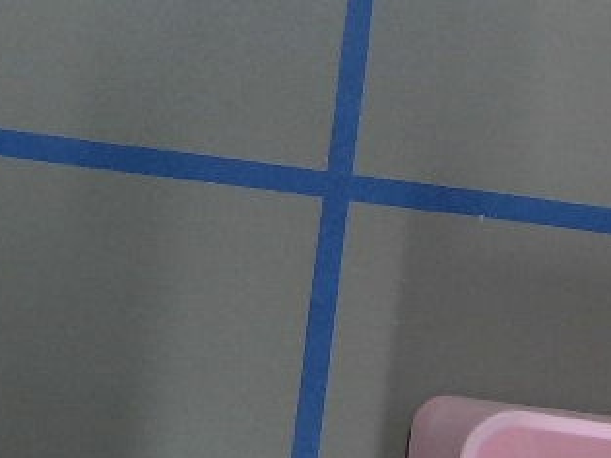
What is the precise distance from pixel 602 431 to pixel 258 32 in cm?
18.9

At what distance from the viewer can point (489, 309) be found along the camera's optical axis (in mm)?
345

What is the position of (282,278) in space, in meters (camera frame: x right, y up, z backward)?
(-0.009, -0.019, -0.339)

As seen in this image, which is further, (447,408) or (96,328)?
(96,328)

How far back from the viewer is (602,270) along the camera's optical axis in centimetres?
34.9

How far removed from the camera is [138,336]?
33.4 cm

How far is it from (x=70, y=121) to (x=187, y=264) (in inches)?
2.74

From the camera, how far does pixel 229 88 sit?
0.339 metres

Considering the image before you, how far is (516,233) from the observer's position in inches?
13.65

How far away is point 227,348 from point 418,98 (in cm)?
12.0

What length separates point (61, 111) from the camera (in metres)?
0.334

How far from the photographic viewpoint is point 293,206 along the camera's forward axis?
0.340m

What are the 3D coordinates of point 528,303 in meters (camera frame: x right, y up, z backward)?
(0.085, -0.028, -0.346)

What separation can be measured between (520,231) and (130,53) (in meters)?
0.164

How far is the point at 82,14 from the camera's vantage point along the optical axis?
1.101 ft

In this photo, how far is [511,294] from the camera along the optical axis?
1.134ft

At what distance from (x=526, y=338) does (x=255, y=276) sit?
0.106m

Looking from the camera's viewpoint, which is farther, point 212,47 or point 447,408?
point 212,47

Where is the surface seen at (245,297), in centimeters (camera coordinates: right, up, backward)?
(-2.3, -2.6, -33.7)

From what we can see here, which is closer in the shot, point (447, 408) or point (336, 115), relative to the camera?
point (447, 408)

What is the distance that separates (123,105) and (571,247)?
180mm
